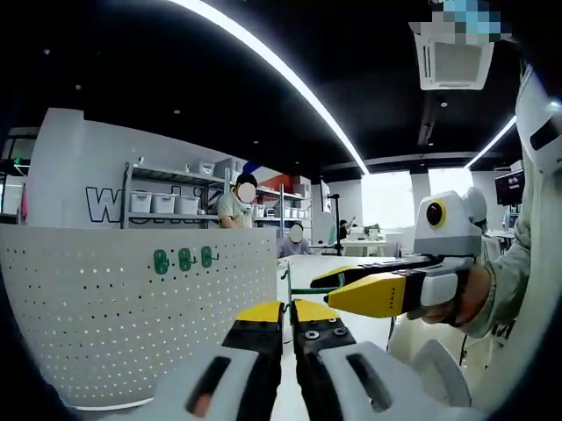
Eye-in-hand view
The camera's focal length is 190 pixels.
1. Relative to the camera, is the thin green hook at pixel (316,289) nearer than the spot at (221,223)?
Yes.
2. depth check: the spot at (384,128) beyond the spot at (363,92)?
Yes.
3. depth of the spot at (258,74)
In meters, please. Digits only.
1.79
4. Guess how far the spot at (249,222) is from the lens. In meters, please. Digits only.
1.92
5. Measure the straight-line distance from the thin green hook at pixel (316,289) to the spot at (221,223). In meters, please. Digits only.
1.69
